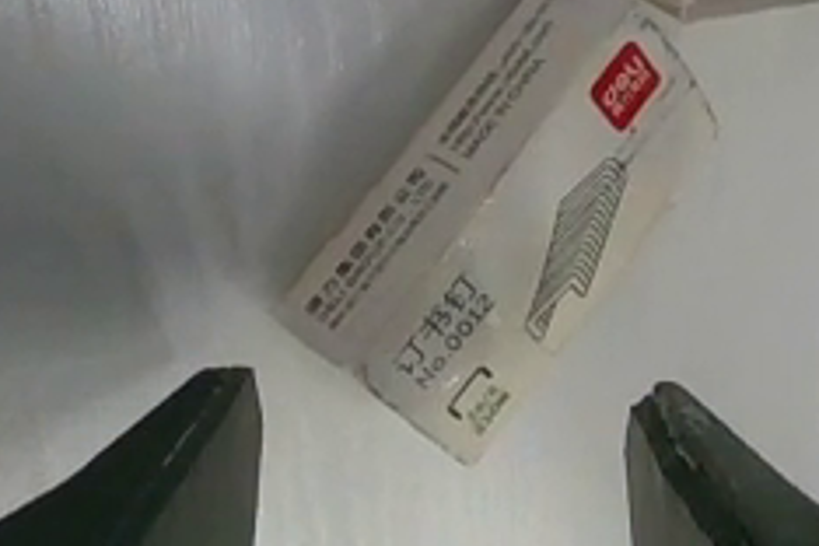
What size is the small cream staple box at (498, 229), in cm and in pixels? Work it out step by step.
Physical span ≈ 5.4 cm
Edge pixels: (374, 390), (657, 25)
Span in the image = √((657 − 374)² + (390 − 25)²) = 462 px
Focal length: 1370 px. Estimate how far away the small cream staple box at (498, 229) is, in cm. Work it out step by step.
Depth = focal length × physical span ÷ span in the image = 1370 × 5.4 ÷ 462 = 16.0 cm
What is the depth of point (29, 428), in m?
0.15
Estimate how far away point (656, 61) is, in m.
0.16
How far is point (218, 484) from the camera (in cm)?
12.6
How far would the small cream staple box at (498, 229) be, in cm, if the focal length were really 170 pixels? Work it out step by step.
Depth = focal length × physical span ÷ span in the image = 170 × 5.4 ÷ 462 = 2.0 cm
